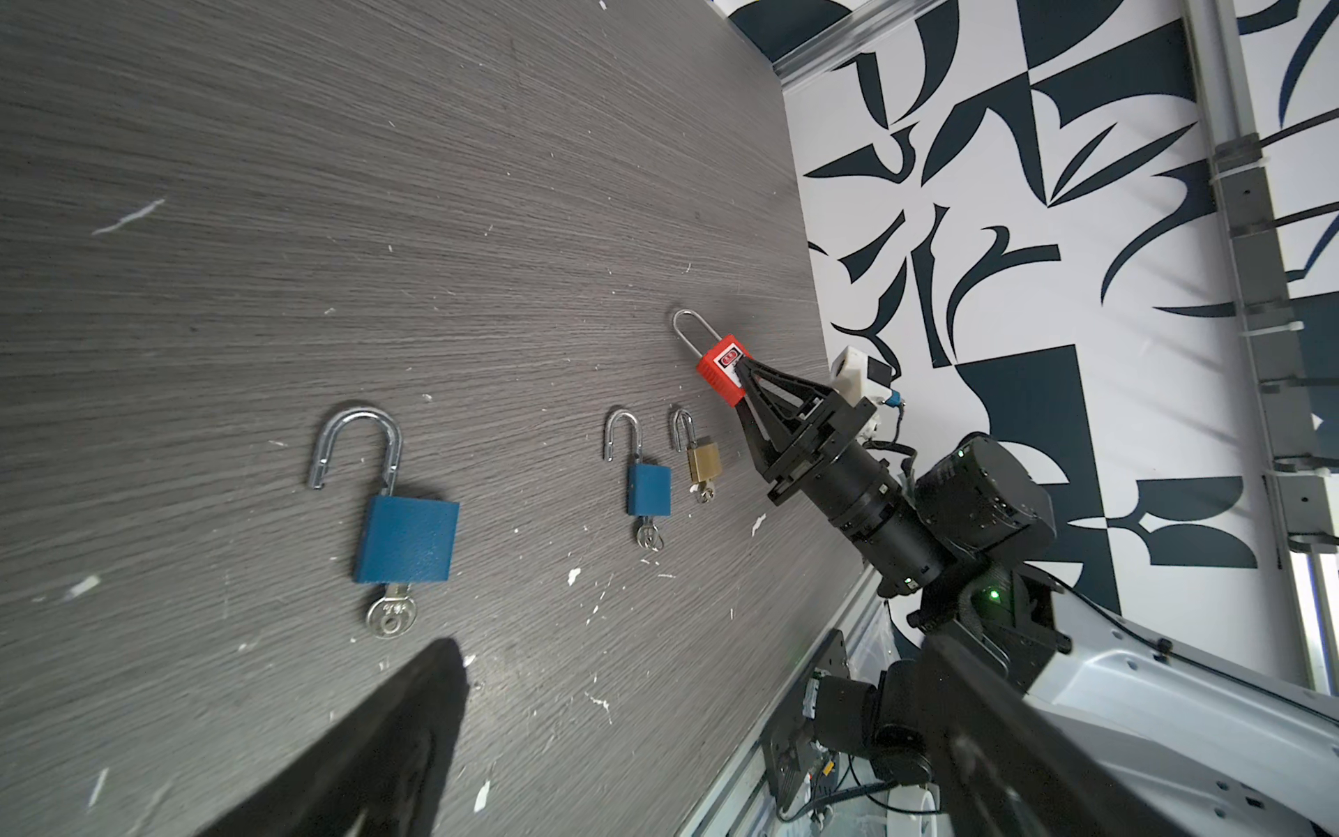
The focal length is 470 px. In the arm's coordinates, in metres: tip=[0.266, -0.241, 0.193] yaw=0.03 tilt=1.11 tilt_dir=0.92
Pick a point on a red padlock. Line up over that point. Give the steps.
Red padlock: pixel (722, 367)
Spot straight below the gripper: (349, 613)
Gap right in the picture ≈ 0.225 m
Gap up in the picture ≈ 0.162 m
Picture right, in the arm's axes = (cos(yaw), sin(yaw)) = (cos(0.03), sin(0.03)) = (1.000, 0.030)
Picture up, in the arm's axes = (-sin(yaw), cos(yaw)) = (-0.030, 1.000)
Move = gap right × picture right + gap up × picture up = 0.225 × (1.000, 0.030) + 0.162 × (-0.030, 1.000) = (0.220, 0.169) m
New position = tip + move = (0.266, -0.241) + (0.220, 0.169) = (0.486, -0.072) m
Distance to move = √(0.220² + 0.169²) = 0.277 m
Already lined up (within 0.02 m)? 0.277 ≥ 0.02, so no
